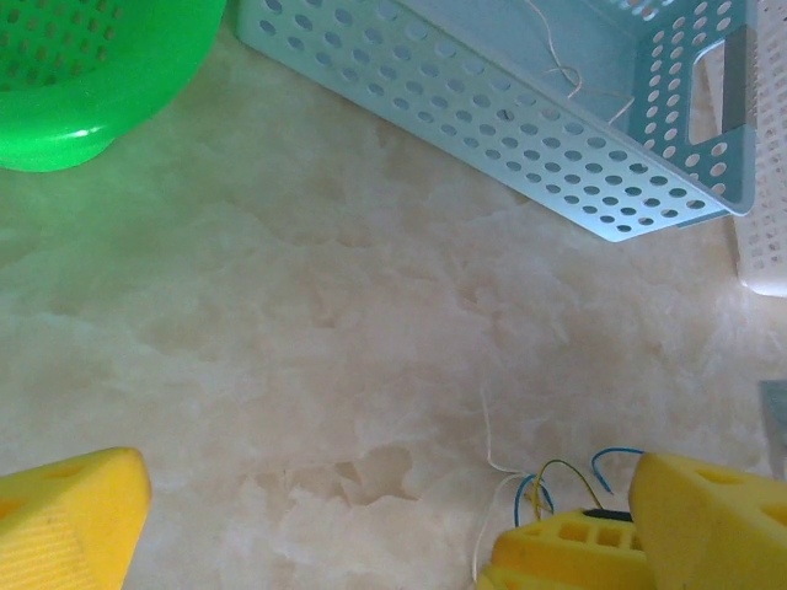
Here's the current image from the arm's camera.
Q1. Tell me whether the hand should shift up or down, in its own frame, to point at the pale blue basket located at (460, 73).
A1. Up

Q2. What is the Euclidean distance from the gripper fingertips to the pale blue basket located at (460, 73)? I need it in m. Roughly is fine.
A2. Roughly 0.19 meters

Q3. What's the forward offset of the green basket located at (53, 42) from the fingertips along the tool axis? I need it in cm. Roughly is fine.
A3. Roughly 16 centimeters

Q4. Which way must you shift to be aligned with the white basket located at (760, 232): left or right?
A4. Right

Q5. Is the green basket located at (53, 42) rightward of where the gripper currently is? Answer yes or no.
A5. No

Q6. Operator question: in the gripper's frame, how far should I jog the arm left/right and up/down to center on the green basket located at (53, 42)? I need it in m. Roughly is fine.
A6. 0.15 meters to the left, 0.08 meters up

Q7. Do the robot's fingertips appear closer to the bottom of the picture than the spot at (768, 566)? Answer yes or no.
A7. No

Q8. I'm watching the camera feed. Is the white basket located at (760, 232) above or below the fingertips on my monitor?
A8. Above

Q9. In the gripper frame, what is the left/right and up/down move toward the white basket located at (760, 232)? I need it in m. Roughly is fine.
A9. 0.28 meters to the right, 0.04 meters down

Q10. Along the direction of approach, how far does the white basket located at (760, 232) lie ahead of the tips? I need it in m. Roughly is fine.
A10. Roughly 0.28 meters

